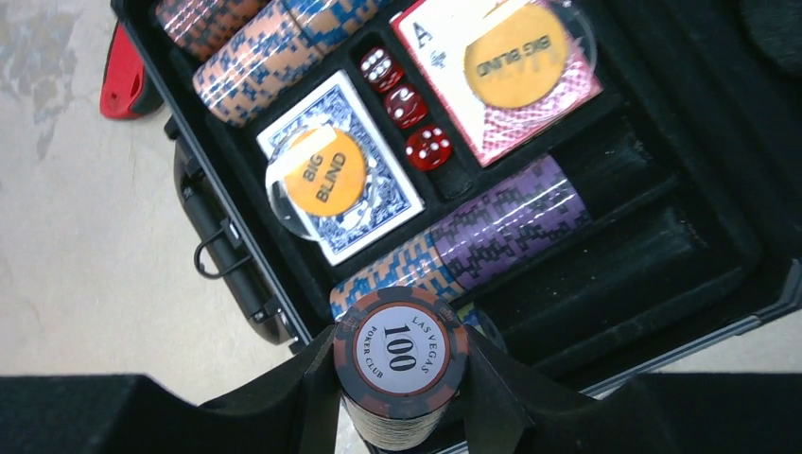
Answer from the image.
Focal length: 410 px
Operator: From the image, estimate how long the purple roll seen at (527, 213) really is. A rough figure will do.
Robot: 3 in
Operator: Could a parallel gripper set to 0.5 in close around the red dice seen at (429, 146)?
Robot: no
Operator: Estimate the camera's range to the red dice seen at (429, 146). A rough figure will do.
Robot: 8 in
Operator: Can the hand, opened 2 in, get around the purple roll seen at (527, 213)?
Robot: yes
